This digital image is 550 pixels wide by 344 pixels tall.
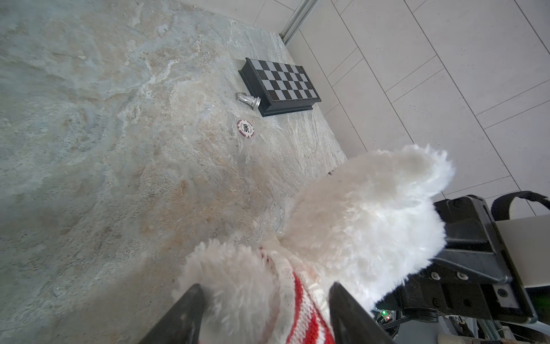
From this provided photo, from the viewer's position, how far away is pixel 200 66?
402mm

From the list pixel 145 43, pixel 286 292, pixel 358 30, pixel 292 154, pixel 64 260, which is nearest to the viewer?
pixel 286 292

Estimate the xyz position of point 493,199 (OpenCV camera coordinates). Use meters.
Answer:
(0.604, 0.040, 0.507)

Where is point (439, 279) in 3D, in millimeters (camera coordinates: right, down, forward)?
(168, 87, 185)

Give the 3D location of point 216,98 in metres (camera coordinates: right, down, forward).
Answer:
(-0.103, -0.163, 0.397)

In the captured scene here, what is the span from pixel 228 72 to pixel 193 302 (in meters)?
0.473

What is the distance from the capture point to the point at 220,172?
33.9 cm

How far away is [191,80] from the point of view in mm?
376

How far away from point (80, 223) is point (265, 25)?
0.720 metres

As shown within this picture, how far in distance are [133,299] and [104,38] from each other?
1.189 ft

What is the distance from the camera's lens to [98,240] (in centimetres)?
21.5

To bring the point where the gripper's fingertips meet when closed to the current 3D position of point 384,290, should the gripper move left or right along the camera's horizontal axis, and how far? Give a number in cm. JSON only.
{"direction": "right", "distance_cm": 8.3}

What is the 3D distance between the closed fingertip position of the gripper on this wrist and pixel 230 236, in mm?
224

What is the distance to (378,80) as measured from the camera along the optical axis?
594 millimetres

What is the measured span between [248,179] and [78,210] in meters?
0.237

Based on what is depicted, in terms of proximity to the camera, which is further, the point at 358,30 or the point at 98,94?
the point at 358,30

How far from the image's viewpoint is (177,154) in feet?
0.998

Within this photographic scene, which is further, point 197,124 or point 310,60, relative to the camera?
point 310,60

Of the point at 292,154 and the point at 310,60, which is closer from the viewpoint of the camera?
the point at 292,154

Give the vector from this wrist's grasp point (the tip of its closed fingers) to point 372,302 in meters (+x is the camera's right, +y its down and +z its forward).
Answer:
(0.073, 0.024, 0.035)

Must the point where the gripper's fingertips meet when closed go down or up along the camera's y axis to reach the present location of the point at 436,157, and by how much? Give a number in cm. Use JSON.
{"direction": "up", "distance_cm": 6.7}

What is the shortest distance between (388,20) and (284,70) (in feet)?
1.052

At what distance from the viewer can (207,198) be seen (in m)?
0.309

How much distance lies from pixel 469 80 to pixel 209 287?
0.713m

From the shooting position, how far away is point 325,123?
0.657 m

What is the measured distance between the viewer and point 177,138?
315 mm

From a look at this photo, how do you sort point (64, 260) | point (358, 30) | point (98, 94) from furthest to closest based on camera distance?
point (358, 30)
point (98, 94)
point (64, 260)
